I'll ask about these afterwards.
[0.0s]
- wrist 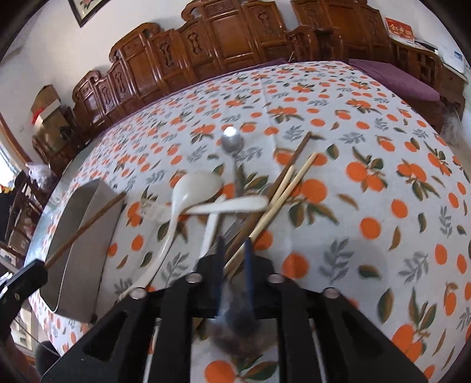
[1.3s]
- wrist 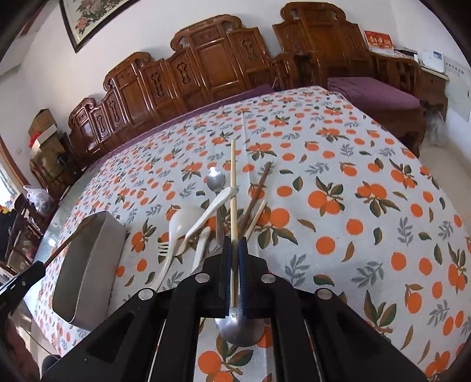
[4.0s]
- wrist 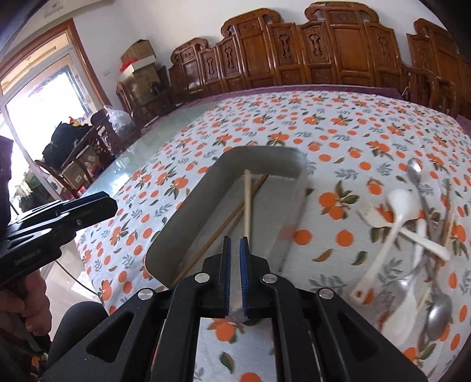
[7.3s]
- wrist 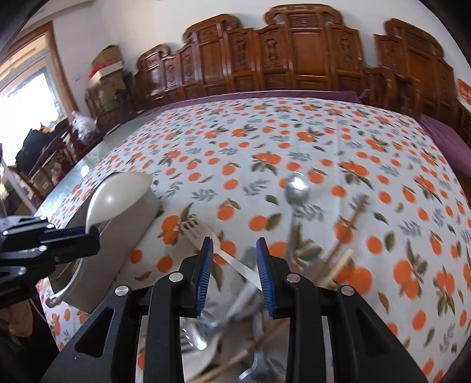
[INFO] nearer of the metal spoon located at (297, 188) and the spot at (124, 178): the spot at (124, 178)
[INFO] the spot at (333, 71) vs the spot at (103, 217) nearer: the spot at (103, 217)
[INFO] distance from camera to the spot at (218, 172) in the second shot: 28.5 cm
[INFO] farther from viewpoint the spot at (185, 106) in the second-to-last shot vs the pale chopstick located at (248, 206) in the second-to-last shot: the spot at (185, 106) in the second-to-last shot
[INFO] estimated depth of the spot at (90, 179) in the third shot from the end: 63.6 cm
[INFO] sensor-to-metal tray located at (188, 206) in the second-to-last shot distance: 21.7 cm
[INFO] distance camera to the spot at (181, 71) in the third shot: 149.2 cm
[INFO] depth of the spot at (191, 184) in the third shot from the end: 31.6 cm
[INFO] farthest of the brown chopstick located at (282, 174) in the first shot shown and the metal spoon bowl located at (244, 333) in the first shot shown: the brown chopstick
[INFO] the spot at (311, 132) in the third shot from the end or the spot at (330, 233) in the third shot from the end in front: the spot at (330, 233) in the third shot from the end
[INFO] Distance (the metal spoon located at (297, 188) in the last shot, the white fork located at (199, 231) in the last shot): 12.9 cm
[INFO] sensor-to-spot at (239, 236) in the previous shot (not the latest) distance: 21.6 cm
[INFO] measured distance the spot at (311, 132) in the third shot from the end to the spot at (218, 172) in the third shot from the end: 19.7 cm
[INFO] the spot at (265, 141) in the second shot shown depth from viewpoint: 33.6 cm
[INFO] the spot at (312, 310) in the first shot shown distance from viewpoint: 6.1 cm
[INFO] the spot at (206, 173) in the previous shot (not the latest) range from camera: 23.7 cm
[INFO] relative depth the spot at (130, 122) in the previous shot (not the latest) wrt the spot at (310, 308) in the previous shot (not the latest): 147.2 cm
